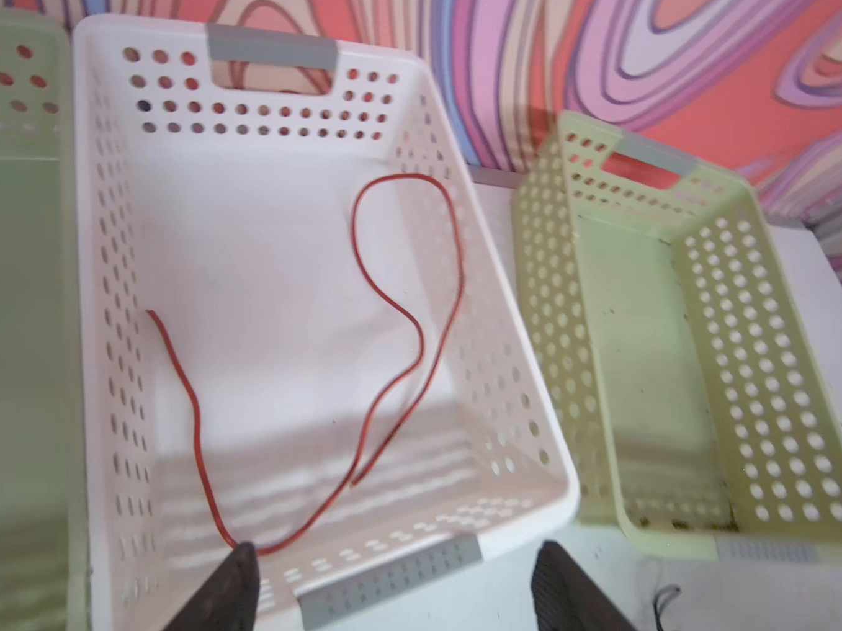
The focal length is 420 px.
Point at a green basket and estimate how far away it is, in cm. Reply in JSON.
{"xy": [672, 347], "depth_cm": 38.6}
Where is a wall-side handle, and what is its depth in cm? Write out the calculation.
Location: (233, 42)
Edges: (208, 41), (337, 53)
Span in the image = √((337 − 208)² + (53 − 41)²) = 130 px
Real span ≈ 7.8 cm
Distance = focal length × real span / span in the image = 420 × 7.8 / 130 = 25.2 cm
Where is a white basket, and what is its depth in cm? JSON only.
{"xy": [213, 216], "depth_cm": 28.9}
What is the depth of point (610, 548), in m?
0.297
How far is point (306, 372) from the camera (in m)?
0.271
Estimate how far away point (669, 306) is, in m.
0.407
